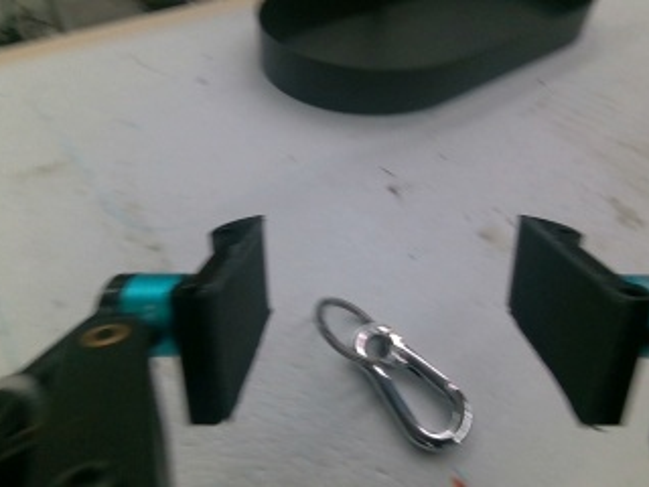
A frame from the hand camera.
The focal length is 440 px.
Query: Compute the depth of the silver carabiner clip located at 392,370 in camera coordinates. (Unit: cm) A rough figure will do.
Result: 16 cm.
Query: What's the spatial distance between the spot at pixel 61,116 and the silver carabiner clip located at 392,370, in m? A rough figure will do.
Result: Around 0.24 m, point to point.
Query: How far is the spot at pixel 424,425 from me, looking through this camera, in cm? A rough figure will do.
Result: Close to 14 cm.
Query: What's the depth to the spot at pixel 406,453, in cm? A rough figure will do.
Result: 14 cm, roughly.
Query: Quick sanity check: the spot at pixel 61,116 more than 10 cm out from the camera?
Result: yes
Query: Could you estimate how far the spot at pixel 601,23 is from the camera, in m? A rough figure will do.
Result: Approximately 0.37 m.
